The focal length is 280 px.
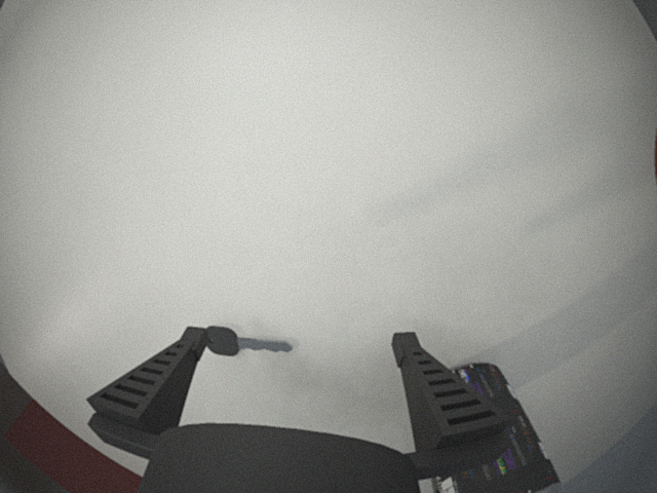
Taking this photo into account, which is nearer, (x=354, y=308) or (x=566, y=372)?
(x=354, y=308)

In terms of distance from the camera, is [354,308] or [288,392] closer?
[354,308]

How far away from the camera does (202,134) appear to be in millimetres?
115

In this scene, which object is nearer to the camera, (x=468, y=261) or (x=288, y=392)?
(x=468, y=261)

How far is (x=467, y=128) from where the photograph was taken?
113 millimetres

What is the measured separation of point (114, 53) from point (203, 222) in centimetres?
11.6

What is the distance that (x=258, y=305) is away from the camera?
0.149 m

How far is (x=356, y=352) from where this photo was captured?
0.529 ft

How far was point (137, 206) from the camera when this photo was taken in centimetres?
12.8

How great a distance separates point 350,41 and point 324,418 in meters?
0.242

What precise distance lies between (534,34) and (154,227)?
236 millimetres

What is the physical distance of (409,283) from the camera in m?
0.143

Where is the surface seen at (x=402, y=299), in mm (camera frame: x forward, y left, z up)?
(147, -41, -29)

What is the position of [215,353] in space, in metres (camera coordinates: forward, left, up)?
(0.161, 0.074, -0.070)

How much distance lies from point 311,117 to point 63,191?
0.172 m

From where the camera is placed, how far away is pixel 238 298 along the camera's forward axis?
14.8cm

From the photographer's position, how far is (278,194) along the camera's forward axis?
126mm

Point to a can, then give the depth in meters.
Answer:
[523,450], 0.092 meters

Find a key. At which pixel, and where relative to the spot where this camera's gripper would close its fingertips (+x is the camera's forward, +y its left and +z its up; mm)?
(234, 343), offset (46, 45, -21)
